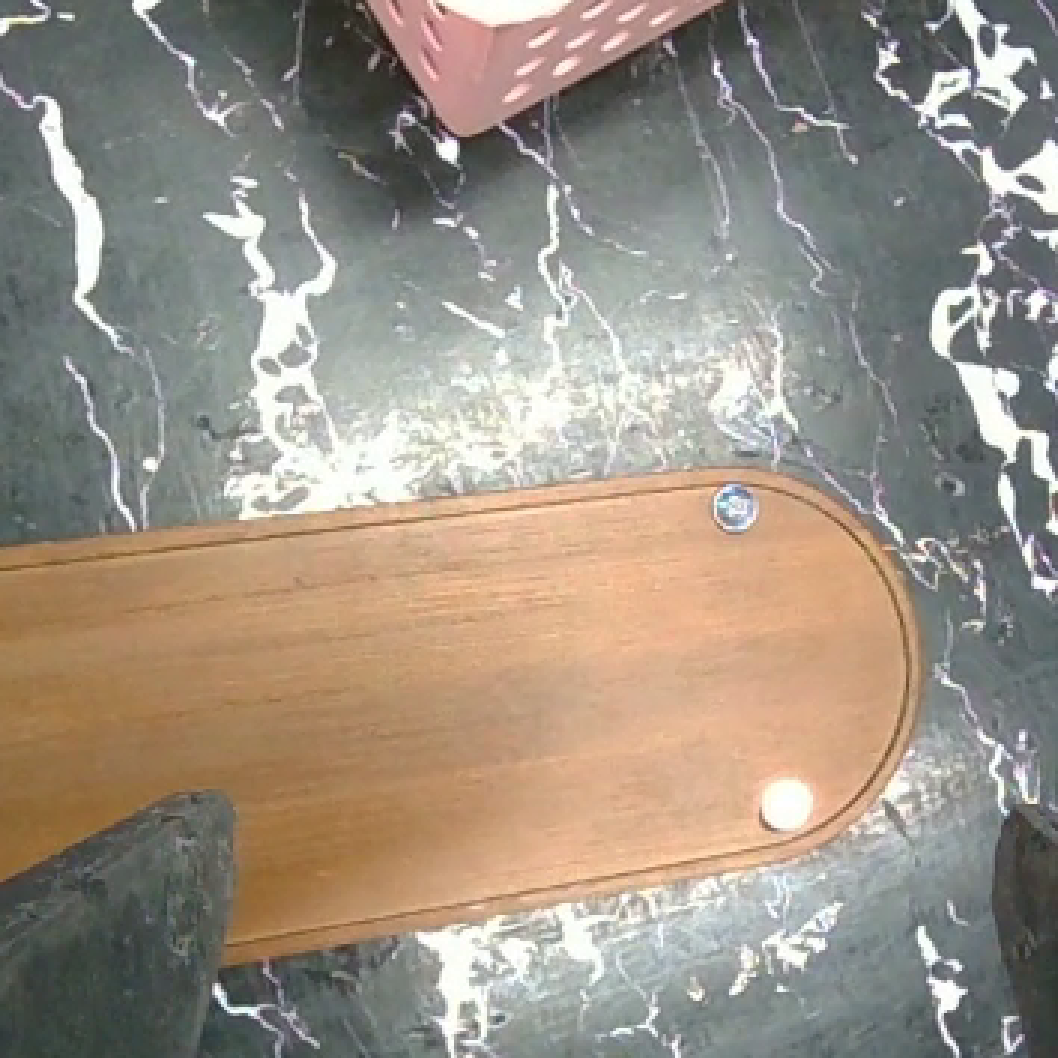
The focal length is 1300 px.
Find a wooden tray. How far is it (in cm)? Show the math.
Position in the image: (497, 691)
Edges: (210, 526), (258, 956)
Apparent size = √((258 − 210)² + (956 − 526)²) = 433 px
Actual size ≈ 10.0 cm
Distance from the camera = focal length × actual size / apparent size = 1300 × 10.0 / 433 = 30.0 cm
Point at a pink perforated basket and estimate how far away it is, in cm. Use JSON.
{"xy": [497, 49], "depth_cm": 26.8}
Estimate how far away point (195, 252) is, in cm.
31.9
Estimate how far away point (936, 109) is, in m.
0.369
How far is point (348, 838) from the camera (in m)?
0.303
